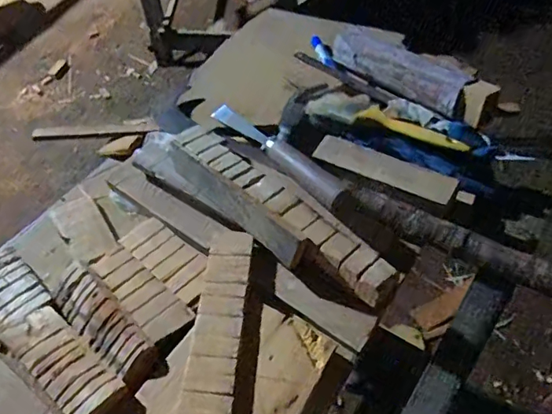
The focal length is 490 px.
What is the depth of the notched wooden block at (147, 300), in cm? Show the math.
Endpoints: (105, 255), (176, 330)
Actual span ≈ 10.5 cm
Span in pixels = √((176 − 105)² + (330 − 255)²) = 103 px
Distance = focal length × actual span ÷ span in pixels = 490 × 10.5 ÷ 103 = 50.0 cm
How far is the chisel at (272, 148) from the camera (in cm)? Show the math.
Endpoints: (220, 105), (337, 197)
Actual span ≈ 18.2 cm
Span in pixels = √((337 − 220)² + (197 − 105)²) = 149 px
Distance = focal length × actual span ÷ span in pixels = 490 × 18.2 ÷ 149 = 59.9 cm
